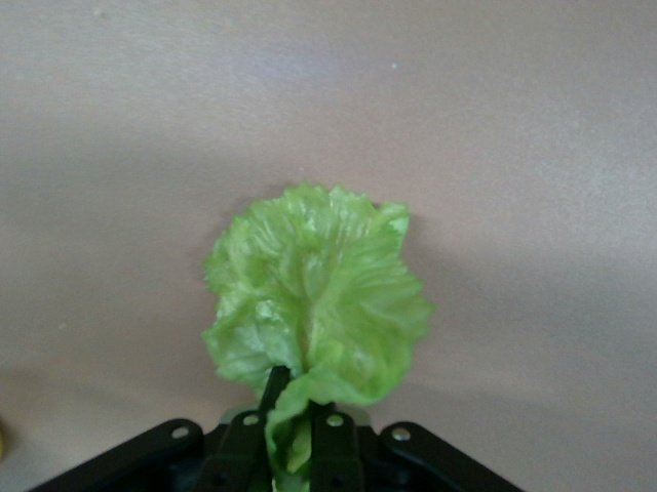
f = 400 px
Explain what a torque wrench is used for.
A torque wrench is used to tighten nuts and bolts to a specific torque.

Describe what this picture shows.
A black gripper holds a frilly green lettuce leaf by its base in front of a plain, pale brownish-grey surface.

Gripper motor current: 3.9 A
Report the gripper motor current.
3.9 A

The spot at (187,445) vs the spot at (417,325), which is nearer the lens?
That would be the spot at (187,445).

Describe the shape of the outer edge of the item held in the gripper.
Ruffled and roughly rounded

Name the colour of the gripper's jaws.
The gripper's jaws are black.

